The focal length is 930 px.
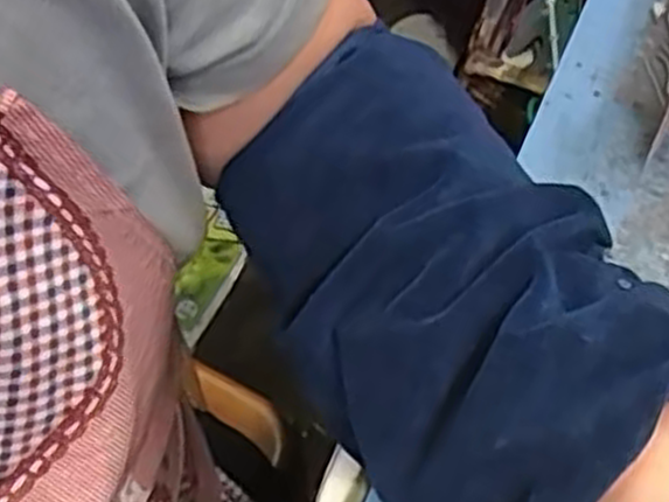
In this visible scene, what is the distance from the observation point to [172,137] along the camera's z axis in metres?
0.32

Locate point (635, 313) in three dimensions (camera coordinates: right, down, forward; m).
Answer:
(0.088, 0.018, 0.267)

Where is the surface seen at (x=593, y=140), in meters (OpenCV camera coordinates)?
(0.120, -0.051, 0.419)

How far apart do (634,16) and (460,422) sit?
10.90 inches

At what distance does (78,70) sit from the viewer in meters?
0.26

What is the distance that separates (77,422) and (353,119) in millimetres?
138

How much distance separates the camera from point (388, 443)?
305mm

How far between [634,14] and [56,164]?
12.39 inches

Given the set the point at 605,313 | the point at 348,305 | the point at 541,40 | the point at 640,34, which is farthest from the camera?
the point at 541,40

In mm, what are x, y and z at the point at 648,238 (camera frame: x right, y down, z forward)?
(134, -5, 386)

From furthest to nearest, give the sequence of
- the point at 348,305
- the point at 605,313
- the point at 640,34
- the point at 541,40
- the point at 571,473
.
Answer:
the point at 541,40
the point at 640,34
the point at 348,305
the point at 605,313
the point at 571,473

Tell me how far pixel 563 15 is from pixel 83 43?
15.47 inches

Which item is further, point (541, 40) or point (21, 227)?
point (541, 40)

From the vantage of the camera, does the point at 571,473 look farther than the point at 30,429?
No

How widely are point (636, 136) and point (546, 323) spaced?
0.18m

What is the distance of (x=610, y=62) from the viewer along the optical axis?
17.40 inches

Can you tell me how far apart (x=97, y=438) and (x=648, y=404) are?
17.4 centimetres

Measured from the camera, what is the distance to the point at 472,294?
28.9 cm

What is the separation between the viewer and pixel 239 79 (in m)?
0.33

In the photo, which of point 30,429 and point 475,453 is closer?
point 475,453

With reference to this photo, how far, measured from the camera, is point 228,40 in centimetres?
31.4

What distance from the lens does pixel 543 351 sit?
26.3cm

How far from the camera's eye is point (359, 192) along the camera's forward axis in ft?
1.05
